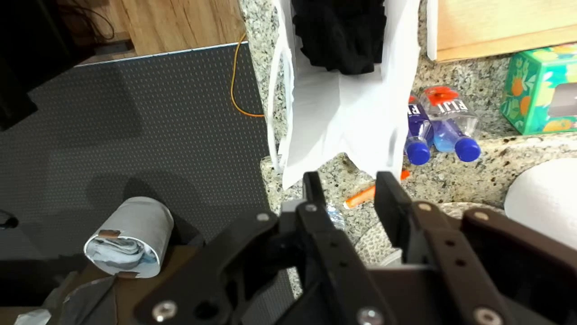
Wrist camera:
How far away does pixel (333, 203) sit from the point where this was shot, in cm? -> 62.6 centimetres.
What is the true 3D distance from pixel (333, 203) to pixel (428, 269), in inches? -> 21.0 inches.
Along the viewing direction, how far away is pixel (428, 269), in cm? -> 9.7 centimetres.
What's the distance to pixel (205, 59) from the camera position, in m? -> 1.496 metres.
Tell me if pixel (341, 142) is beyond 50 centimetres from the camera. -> No.
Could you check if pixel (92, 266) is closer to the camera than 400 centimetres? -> Yes.
